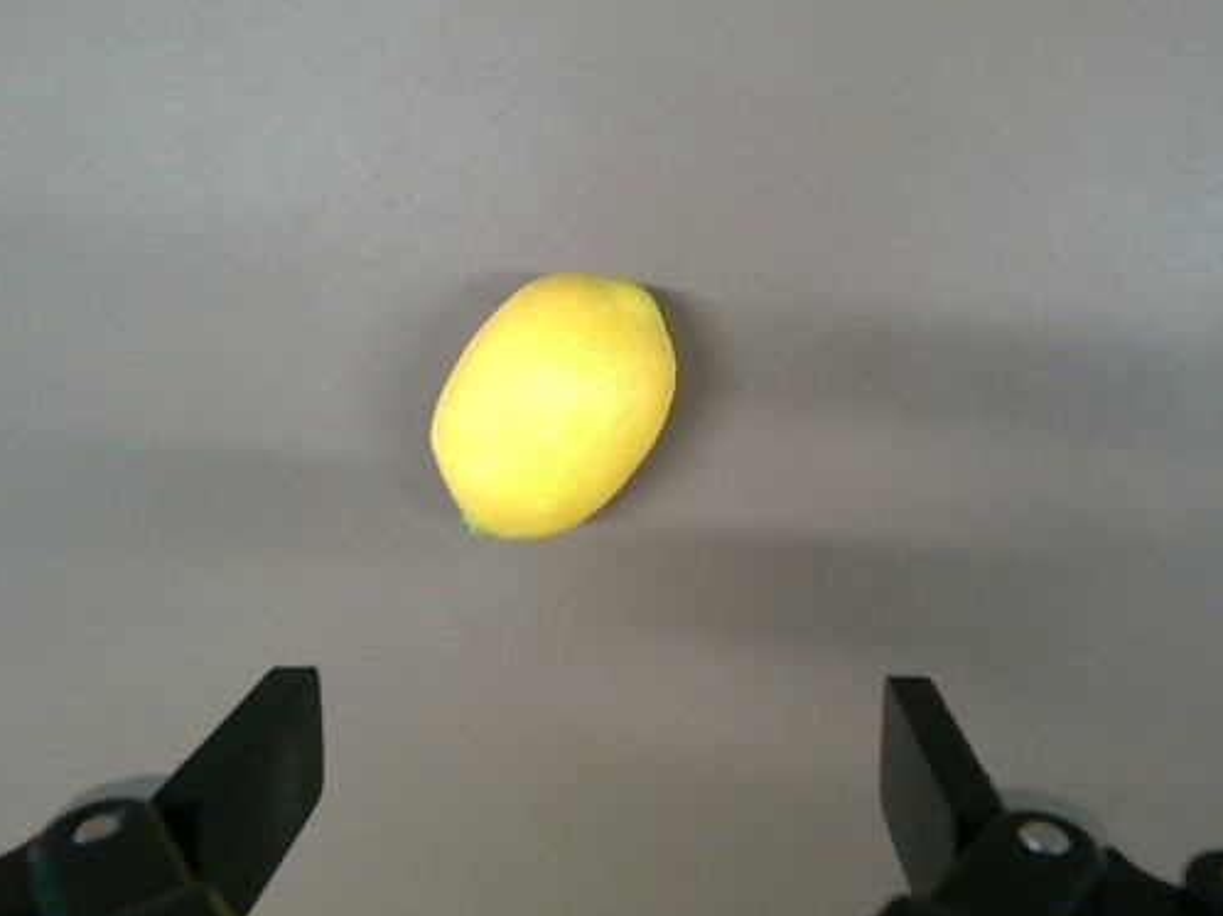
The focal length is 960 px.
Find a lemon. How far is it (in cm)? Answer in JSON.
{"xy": [553, 401], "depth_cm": 26.5}
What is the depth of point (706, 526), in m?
0.326
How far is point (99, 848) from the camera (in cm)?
10.0
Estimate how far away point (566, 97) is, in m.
0.307
